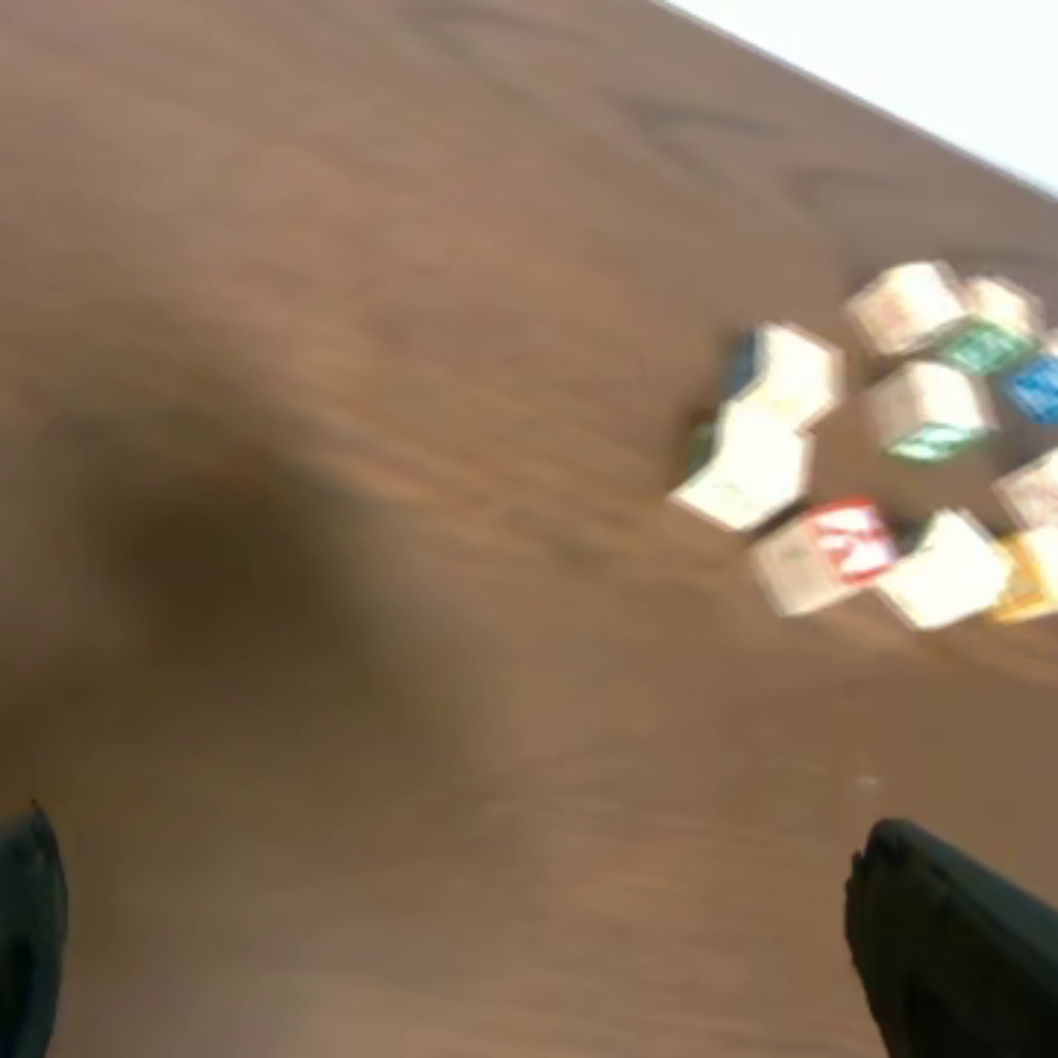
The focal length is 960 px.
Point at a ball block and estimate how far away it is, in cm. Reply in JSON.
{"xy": [827, 553], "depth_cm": 33.2}
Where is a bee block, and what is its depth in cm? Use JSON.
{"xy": [933, 415], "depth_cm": 39.2}
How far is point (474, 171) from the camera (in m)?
0.383
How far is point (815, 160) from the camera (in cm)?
49.4
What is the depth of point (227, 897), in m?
0.236
